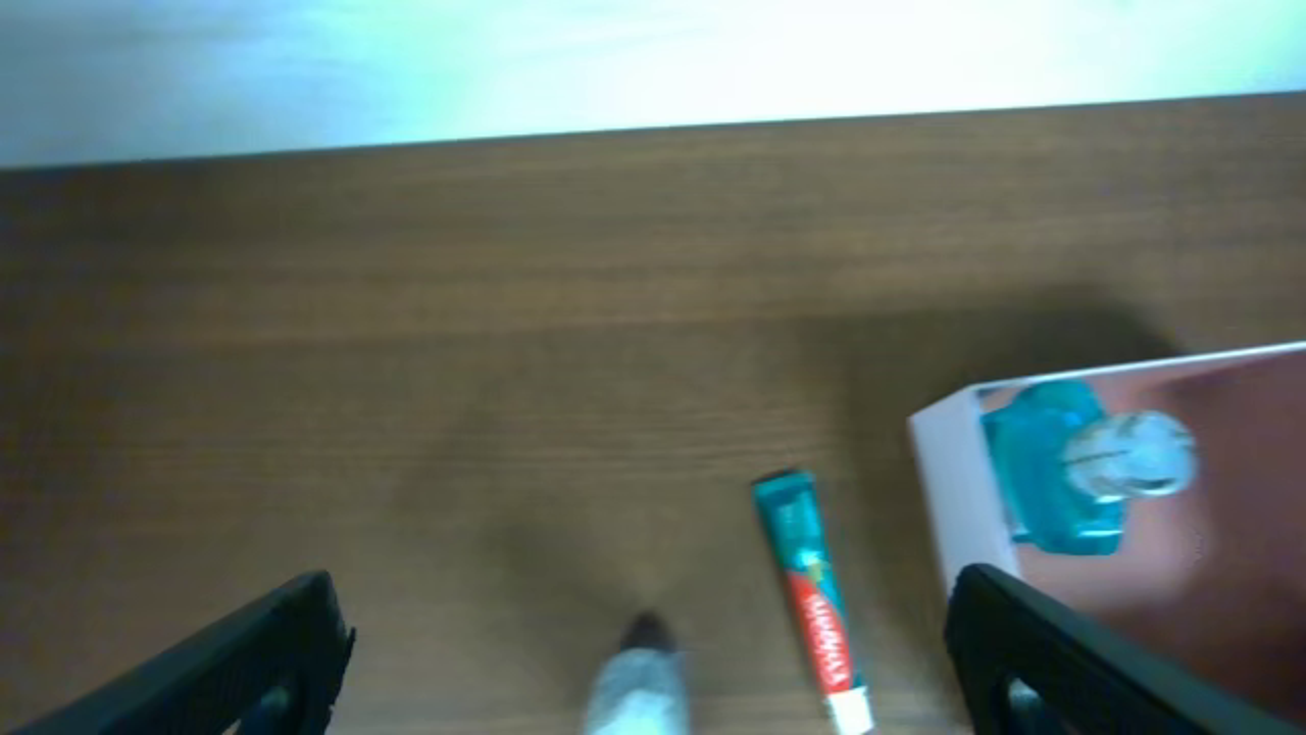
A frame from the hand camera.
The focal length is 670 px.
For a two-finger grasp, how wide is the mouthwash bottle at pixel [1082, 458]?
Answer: 81 millimeters
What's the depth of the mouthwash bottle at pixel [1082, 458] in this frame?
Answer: 263 millimeters
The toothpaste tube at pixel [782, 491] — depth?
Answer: 409 millimeters
